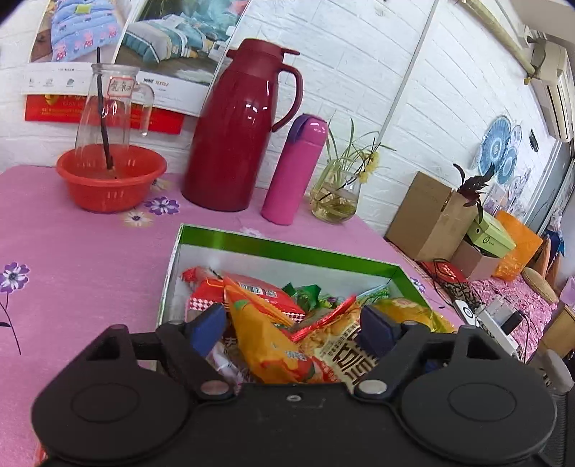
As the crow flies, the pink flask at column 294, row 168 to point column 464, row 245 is seven hundred sixty millimetres.
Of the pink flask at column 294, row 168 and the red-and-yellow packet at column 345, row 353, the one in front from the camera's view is the red-and-yellow packet.
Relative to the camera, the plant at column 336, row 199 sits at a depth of five hundred fifty-seven millimetres.
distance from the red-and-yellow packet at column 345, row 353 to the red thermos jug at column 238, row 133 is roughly three hundred sixty-one millimetres
